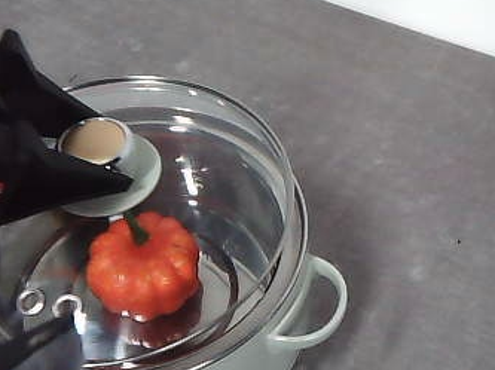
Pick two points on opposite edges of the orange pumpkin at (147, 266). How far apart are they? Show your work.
Real size ≈ 8.1 cm
Opposite edges: (88, 284), (200, 251)
Size in the image = √((200 − 88)² + (284 − 251)²) = 117 px
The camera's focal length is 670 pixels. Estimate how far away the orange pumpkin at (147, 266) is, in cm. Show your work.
Distance from the camera = focal length × real size ÷ size in the image = 670 × 8.1 ÷ 117 = 46.4 cm
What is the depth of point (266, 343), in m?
0.431
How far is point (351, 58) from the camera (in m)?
0.796
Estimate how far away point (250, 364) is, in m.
0.433
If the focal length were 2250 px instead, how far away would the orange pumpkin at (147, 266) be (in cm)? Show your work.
Distance from the camera = focal length × real size ÷ size in the image = 2250 × 8.1 ÷ 117 = 155.8 cm
